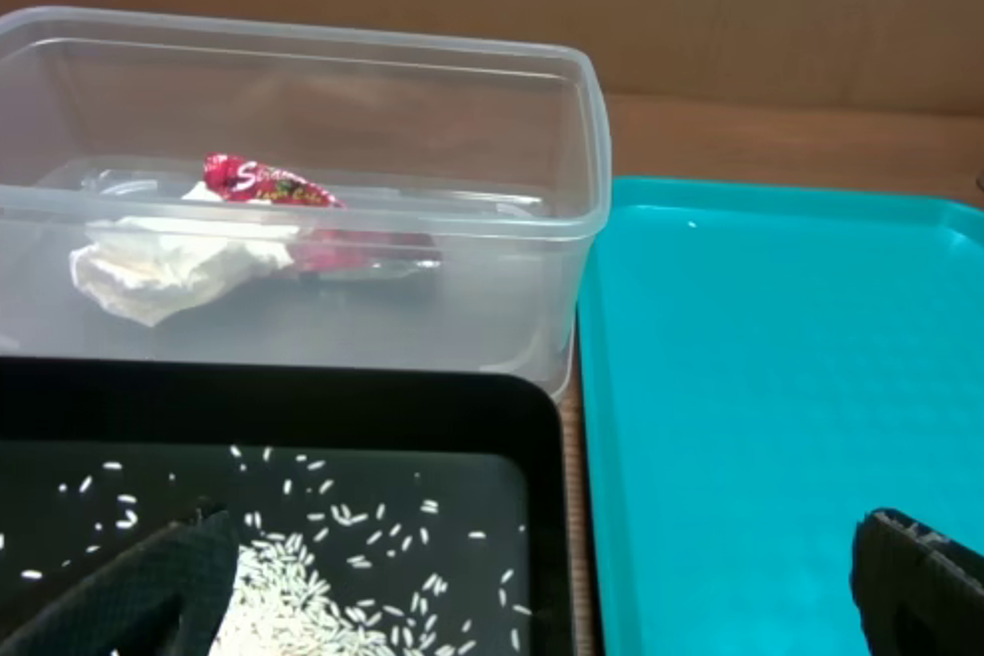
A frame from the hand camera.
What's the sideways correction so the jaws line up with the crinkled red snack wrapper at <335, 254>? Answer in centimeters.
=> Left 8.1cm.
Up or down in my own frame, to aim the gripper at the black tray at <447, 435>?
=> Down.
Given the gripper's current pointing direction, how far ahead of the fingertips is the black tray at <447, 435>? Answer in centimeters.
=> 14.8cm.
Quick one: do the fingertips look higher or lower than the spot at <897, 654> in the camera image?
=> Higher.
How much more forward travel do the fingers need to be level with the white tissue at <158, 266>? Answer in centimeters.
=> 17.2cm.
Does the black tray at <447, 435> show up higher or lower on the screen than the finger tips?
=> Higher.
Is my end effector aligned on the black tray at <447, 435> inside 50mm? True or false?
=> False.
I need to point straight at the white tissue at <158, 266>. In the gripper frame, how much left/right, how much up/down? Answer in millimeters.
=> Left 160mm / down 29mm.
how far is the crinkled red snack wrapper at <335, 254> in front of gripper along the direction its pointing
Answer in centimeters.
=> 15.9cm.
